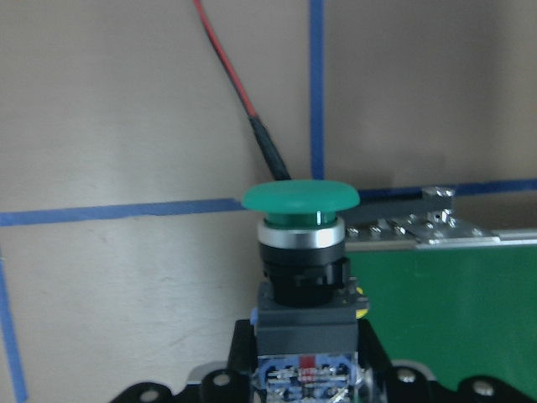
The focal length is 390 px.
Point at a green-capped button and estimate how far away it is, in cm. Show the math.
Pixel: (294, 203)
Opposite edges: (242, 203), (358, 203)
Size in pixels = 358 - 242 = 116 px
Physical size ~ 3.9 cm
Distance = focal length * physical size / size in pixels = 390 * 3.9 / 116 = 13.1 cm
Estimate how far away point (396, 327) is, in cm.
24.1
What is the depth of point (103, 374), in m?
0.310
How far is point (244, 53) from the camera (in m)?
0.267
